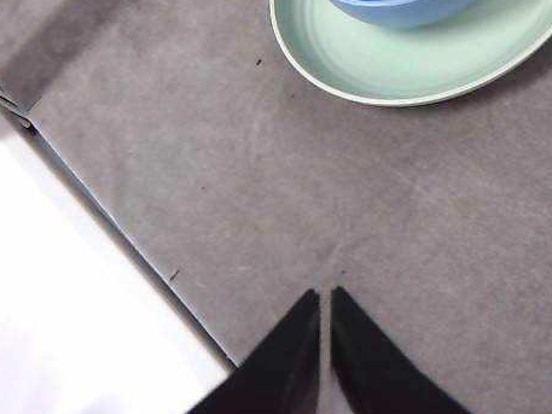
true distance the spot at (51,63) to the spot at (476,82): 365 millimetres
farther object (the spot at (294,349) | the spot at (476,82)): The spot at (476,82)
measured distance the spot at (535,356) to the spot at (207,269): 195 millimetres
